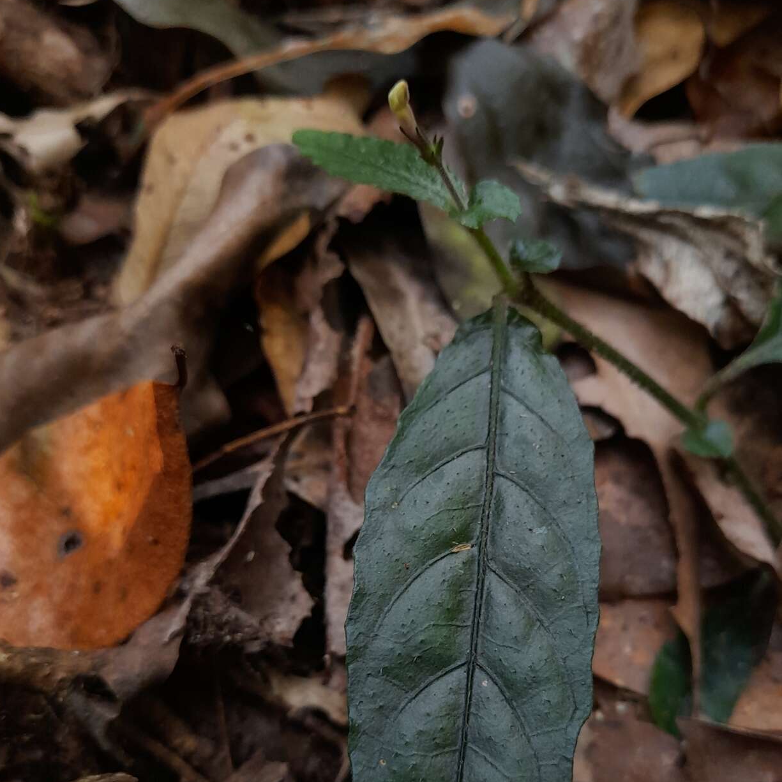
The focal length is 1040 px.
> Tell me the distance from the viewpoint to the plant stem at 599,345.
About 19.2 cm from the camera.
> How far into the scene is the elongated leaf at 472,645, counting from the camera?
15.8 cm, roughly.
